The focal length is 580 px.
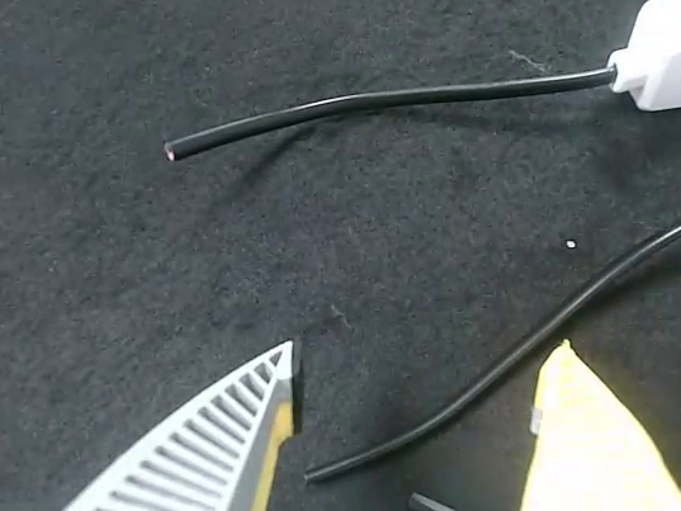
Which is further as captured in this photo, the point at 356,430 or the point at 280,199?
the point at 280,199

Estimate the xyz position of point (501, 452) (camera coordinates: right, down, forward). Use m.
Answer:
(0.041, 0.050, 0.147)

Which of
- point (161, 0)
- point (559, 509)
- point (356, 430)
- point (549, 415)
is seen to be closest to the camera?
point (559, 509)

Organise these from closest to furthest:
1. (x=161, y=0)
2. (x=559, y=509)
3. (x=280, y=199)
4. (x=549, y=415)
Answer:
(x=559, y=509)
(x=549, y=415)
(x=280, y=199)
(x=161, y=0)

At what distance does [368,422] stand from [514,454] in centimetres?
3.7

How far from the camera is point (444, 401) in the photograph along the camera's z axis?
152 mm

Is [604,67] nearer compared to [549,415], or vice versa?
[549,415]

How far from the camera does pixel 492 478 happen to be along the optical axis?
0.477 ft

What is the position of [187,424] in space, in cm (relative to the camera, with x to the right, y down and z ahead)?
(-2.6, 2.9, 9.8)

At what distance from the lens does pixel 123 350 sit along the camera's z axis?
0.164 metres

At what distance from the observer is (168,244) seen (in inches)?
6.80

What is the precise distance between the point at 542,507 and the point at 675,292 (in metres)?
0.100

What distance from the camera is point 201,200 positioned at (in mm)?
176

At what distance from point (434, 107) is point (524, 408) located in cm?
9.1

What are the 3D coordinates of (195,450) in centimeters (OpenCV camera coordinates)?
(-2.3, 3.1, 9.2)

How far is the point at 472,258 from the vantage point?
0.534 ft

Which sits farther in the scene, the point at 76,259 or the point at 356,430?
the point at 76,259

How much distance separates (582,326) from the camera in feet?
0.506

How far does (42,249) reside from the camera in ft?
0.577

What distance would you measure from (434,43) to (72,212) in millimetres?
125

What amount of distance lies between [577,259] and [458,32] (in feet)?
0.265

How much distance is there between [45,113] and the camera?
190mm

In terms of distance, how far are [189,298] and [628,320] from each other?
120 mm
